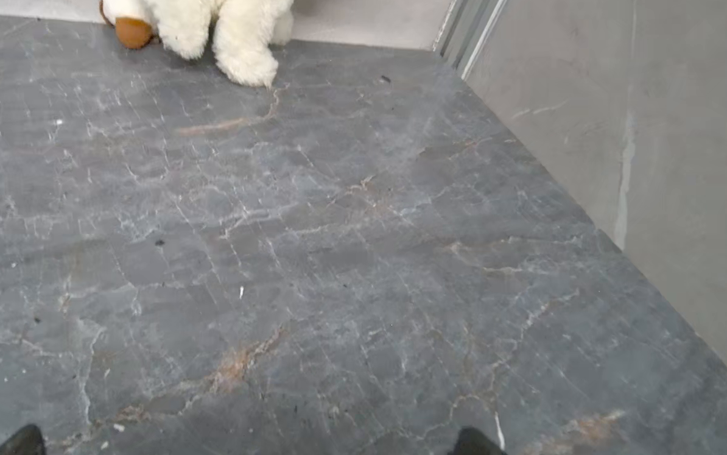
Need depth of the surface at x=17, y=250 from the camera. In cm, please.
About 16.5 centimeters

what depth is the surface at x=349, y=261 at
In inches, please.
About 9.3 inches

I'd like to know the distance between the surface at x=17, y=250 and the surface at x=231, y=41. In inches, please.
About 8.0 inches

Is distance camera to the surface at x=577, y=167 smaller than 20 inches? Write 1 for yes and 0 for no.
1

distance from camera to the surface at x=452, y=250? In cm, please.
About 27.0 centimeters

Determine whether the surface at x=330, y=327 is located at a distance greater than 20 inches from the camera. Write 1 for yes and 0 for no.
0

